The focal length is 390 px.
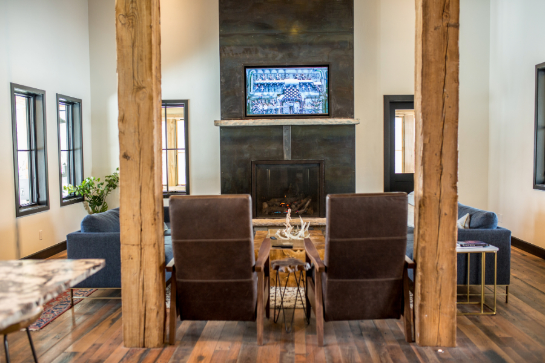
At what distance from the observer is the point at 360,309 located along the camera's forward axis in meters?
2.44

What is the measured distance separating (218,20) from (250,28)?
55 centimetres

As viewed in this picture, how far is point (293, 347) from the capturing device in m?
2.50

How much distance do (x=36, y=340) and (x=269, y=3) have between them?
516 centimetres

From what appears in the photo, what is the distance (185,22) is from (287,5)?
5.42ft

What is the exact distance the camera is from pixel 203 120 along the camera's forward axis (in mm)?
6219

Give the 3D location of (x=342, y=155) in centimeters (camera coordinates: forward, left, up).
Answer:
(587, -106, 40)

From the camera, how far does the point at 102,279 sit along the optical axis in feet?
10.8

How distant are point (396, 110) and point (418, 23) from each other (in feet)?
12.7

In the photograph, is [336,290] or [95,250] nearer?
[336,290]

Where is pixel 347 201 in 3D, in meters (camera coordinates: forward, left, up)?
(2.30, -0.45, -0.12)

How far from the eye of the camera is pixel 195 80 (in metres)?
6.18

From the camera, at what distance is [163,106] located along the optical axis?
20.6 ft

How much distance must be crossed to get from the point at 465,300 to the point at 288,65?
3.99 metres

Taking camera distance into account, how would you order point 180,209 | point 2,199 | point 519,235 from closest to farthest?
point 180,209, point 2,199, point 519,235

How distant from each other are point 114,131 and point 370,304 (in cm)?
518

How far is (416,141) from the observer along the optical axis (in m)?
2.54

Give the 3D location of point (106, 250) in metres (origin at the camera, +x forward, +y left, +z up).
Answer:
(3.26, 1.40, -0.58)

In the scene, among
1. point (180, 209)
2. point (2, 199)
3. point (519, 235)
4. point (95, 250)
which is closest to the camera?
point (180, 209)

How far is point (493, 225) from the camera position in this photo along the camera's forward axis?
3365 millimetres

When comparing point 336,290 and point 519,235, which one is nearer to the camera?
point 336,290

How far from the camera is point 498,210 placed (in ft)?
18.9

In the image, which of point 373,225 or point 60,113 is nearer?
point 373,225
